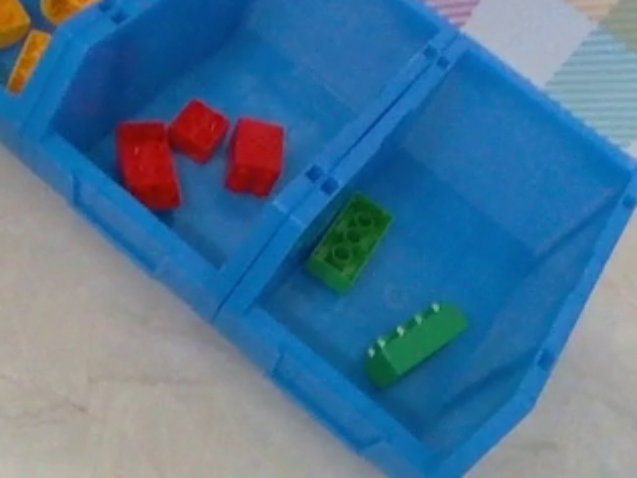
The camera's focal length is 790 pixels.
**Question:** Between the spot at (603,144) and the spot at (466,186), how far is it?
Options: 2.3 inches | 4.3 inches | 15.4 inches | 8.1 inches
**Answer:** 4.3 inches

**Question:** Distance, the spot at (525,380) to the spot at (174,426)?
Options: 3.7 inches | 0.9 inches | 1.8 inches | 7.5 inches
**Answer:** 7.5 inches

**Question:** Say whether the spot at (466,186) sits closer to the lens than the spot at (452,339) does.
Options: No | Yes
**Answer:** No

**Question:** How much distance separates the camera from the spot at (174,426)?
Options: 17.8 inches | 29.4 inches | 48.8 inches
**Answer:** 17.8 inches

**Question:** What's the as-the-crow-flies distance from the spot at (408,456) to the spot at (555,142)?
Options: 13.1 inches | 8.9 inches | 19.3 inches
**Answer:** 8.9 inches

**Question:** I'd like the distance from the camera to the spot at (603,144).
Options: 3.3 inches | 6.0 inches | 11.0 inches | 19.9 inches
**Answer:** 19.9 inches

